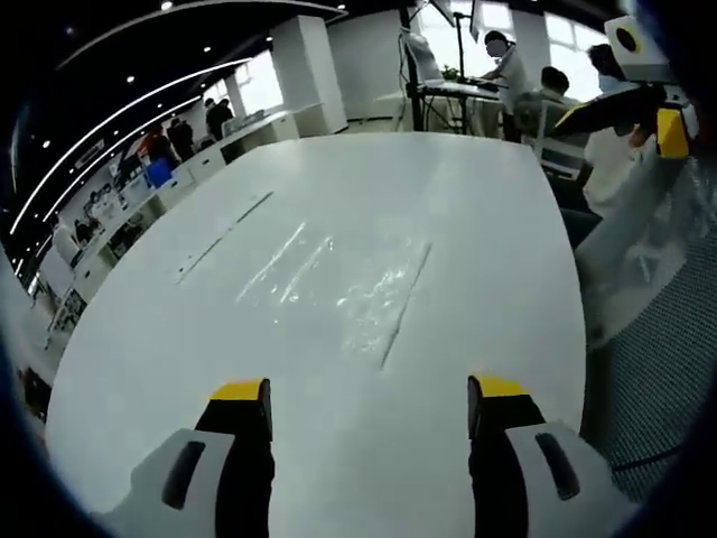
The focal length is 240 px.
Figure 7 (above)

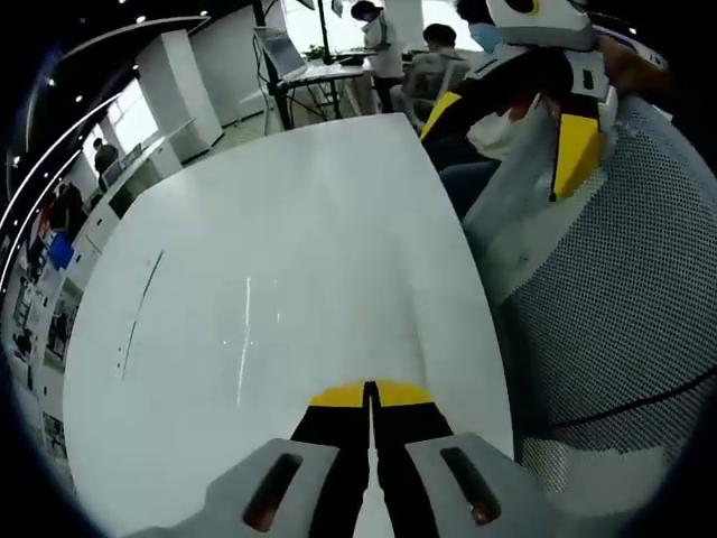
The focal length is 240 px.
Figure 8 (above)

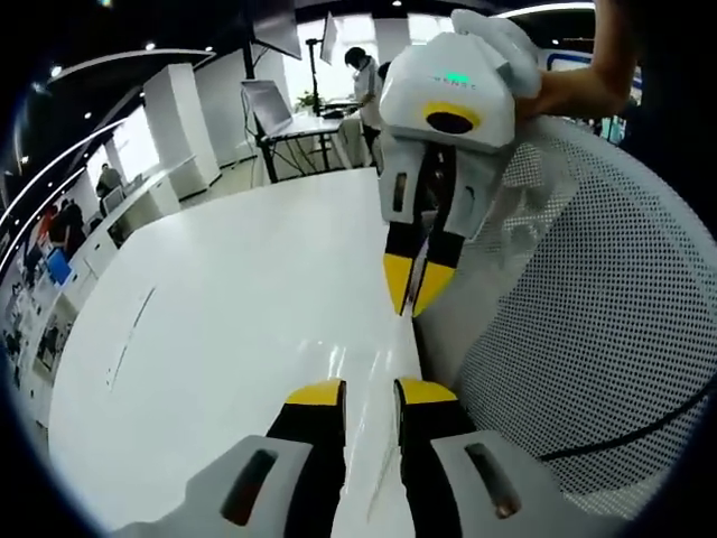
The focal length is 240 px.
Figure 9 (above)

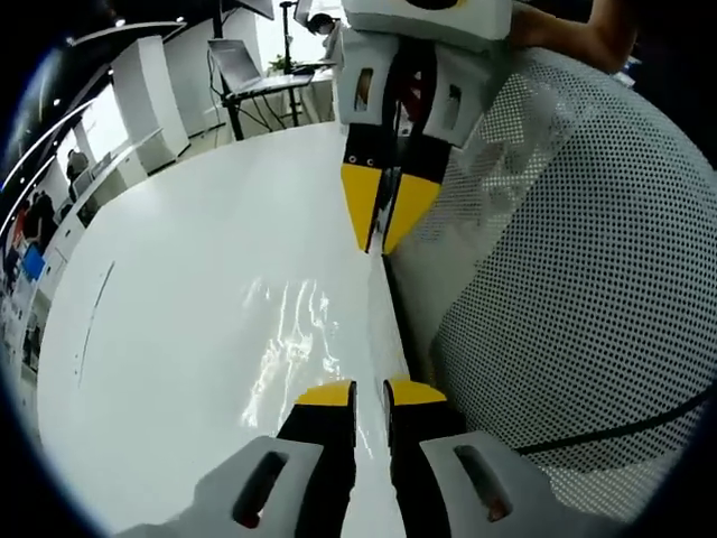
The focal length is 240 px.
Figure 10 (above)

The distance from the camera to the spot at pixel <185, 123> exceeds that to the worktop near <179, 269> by 111.4 inches.
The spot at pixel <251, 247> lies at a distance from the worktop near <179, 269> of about 5.2 inches.
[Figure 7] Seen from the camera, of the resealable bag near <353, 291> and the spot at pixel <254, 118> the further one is the spot at pixel <254, 118>.
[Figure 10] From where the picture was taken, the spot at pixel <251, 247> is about 11.7 inches away.
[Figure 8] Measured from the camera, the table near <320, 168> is 17.3 inches away.
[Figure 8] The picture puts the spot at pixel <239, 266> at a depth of 12.5 inches.
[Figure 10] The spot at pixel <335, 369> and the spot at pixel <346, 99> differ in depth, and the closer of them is the spot at pixel <346, 99>.
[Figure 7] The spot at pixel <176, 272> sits 14.3 inches from the camera.
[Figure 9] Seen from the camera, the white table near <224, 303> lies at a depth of 14.1 inches.
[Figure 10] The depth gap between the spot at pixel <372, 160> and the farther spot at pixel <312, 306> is 4.6 inches.
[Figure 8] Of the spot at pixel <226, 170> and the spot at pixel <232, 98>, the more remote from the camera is the spot at pixel <232, 98>.
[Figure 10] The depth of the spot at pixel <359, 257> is 10.9 inches.
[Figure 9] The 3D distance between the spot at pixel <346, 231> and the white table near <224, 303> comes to 10.5 inches.
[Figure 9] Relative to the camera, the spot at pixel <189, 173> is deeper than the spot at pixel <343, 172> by 98.6 inches.
